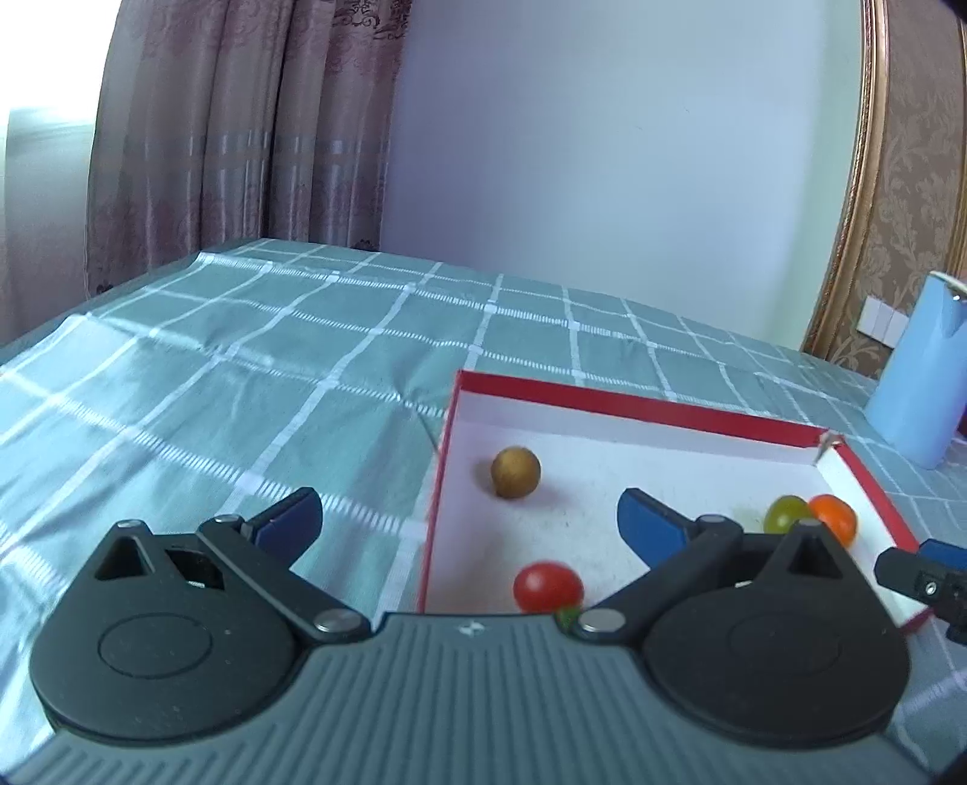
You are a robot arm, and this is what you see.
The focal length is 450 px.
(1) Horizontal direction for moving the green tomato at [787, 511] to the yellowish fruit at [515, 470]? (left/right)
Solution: Left
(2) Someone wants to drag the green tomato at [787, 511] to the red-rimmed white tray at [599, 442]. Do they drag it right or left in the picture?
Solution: Left
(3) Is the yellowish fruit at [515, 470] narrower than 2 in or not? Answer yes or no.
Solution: Yes
